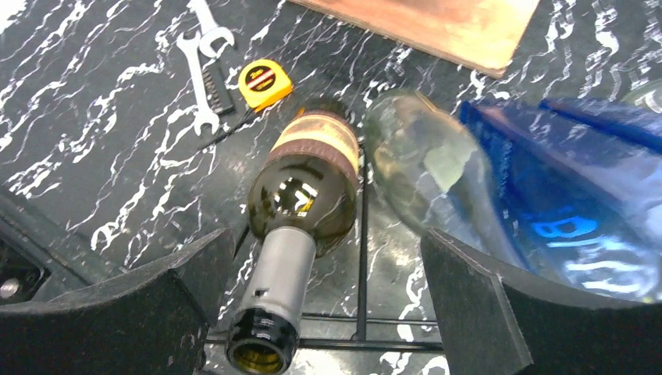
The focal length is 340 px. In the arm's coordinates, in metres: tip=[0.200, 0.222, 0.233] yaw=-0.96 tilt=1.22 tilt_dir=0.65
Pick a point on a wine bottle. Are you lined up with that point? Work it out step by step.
Wine bottle: at (302, 193)
Spot straight below the gripper: (330, 254)
Error right in the image ≈ -0.014 m
Error up in the image ≈ 0.033 m
Image right, in the arm's axes = (cos(yaw), sin(yaw)) = (cos(-0.96), sin(-0.96)) = (0.574, -0.819)
Image up, in the arm's axes = (-sin(yaw), cos(yaw)) = (0.819, 0.574)
Move = error right · image right + error up · image up = -0.014 · (0.574, -0.819) + 0.033 · (0.819, 0.574) = (0.019, 0.030) m
New position = tip + move = (0.200, 0.222) + (0.019, 0.030) = (0.219, 0.252) m
Length of the move = √(0.019² + 0.030²) = 0.036 m
Lined up (within 0.02 m)? 0.036 ≥ 0.02, so no
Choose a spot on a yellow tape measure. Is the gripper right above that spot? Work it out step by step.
Yellow tape measure: at (265, 83)
Spot straight below the gripper: (330, 254)
Error right in the image ≈ -0.091 m
Error up in the image ≈ 0.229 m
Image right, in the arm's axes = (cos(yaw), sin(yaw)) = (cos(-0.96), sin(-0.96)) = (0.574, -0.819)
Image up, in the arm's axes = (-sin(yaw), cos(yaw)) = (0.819, 0.574)
Move = error right · image right + error up · image up = -0.091 · (0.574, -0.819) + 0.229 · (0.819, 0.574) = (0.135, 0.206) m
New position = tip + move = (0.200, 0.222) + (0.135, 0.206) = (0.335, 0.428) m
Length of the move = √(0.135² + 0.206²) = 0.246 m
Lined up (within 0.02 m)? 0.246 ≥ 0.02, so no
